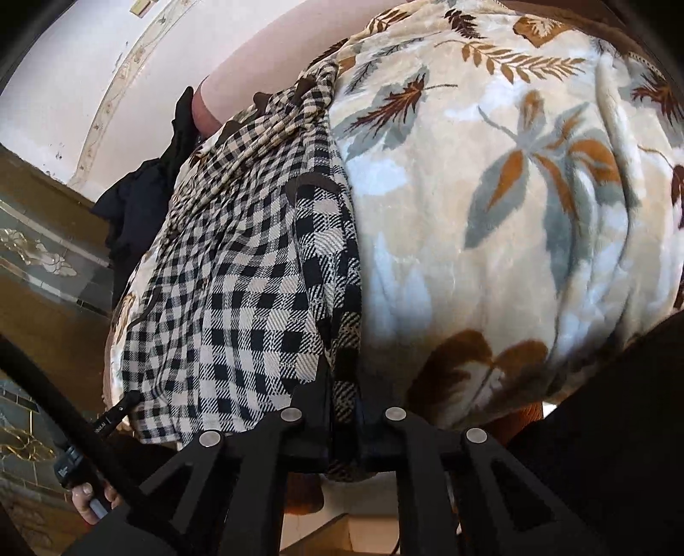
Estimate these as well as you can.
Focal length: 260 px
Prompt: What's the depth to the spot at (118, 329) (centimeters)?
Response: 55.1 centimeters.

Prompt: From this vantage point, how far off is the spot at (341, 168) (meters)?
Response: 0.211 meters.

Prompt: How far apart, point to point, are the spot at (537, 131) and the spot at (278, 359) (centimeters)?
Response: 22.4 centimeters.

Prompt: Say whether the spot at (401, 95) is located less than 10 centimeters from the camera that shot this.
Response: No.

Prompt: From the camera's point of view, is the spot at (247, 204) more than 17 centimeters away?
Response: Yes.

